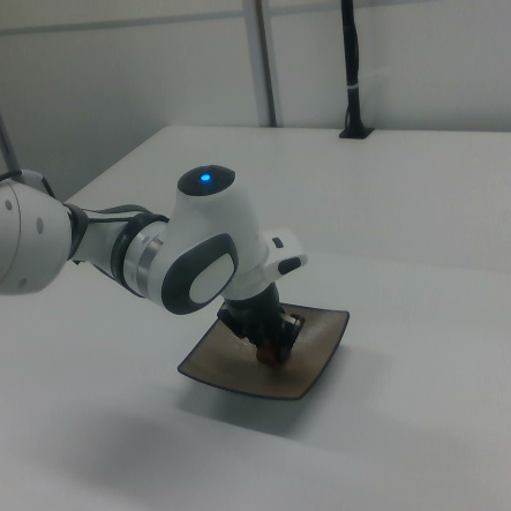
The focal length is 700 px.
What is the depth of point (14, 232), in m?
0.612
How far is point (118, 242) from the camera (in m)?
0.847
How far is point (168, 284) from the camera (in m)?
0.795
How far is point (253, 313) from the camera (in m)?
0.945
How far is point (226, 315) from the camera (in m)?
1.033
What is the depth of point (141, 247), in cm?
82.3
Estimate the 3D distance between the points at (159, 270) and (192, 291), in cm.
4.4
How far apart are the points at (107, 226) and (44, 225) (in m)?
0.219
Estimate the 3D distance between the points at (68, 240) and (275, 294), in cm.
37.0
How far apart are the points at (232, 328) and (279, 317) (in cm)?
9.7
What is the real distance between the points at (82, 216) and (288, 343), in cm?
36.2
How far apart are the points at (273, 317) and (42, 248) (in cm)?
42.3
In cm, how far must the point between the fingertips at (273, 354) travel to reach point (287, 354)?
2.8
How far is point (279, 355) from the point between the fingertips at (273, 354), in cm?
3.0
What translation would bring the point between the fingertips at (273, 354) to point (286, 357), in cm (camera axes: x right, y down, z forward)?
1.6, 0.0, -2.7
